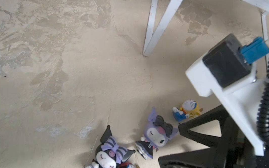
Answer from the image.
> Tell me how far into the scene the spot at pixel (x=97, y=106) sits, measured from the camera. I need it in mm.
258
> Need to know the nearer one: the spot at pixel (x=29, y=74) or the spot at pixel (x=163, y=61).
spot at pixel (x=29, y=74)
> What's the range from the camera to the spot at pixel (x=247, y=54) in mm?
114
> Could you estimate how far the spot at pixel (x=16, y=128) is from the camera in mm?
232
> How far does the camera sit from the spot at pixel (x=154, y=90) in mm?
283
